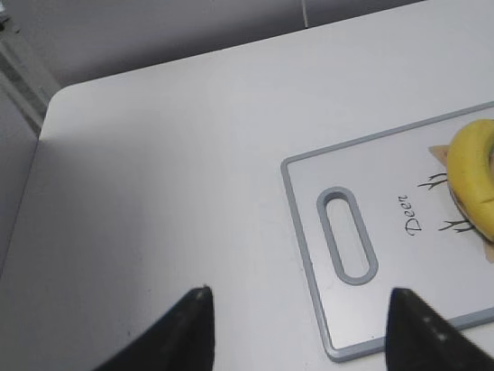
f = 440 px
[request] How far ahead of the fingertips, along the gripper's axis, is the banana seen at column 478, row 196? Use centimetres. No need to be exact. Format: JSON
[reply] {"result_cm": 27}
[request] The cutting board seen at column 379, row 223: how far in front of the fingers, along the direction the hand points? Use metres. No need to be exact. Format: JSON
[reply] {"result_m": 0.29}
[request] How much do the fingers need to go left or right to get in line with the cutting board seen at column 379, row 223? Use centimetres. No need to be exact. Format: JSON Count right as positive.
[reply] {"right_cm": 8}
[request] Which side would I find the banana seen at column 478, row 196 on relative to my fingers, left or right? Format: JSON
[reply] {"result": "right"}
